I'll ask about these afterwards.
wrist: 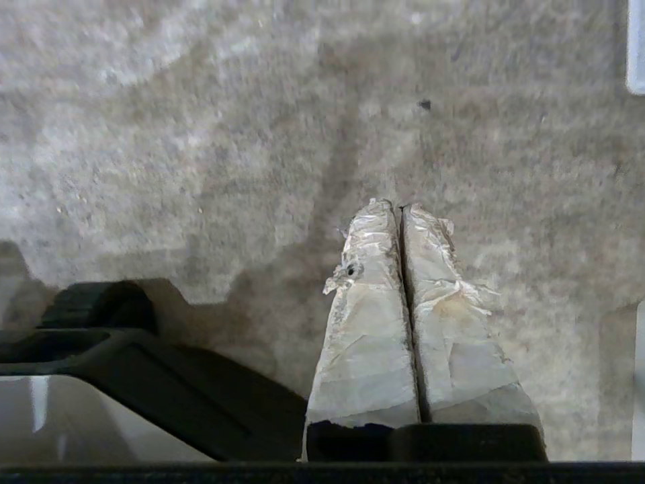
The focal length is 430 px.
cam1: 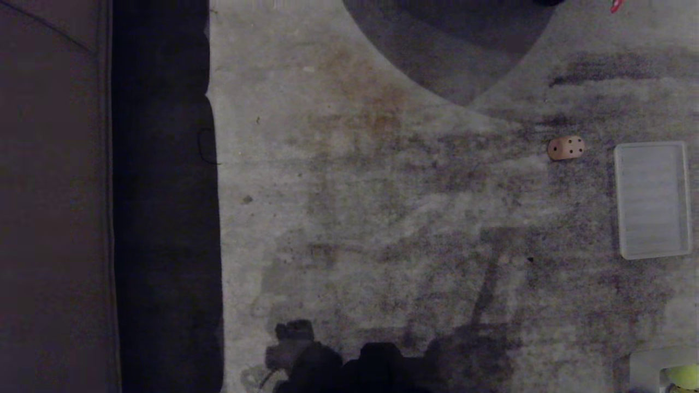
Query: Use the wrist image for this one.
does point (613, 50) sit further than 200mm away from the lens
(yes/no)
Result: yes
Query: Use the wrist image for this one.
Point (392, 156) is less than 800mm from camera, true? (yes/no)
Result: yes
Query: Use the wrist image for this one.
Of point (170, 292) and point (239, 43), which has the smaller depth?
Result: point (239, 43)
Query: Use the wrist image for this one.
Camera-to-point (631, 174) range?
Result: 441mm
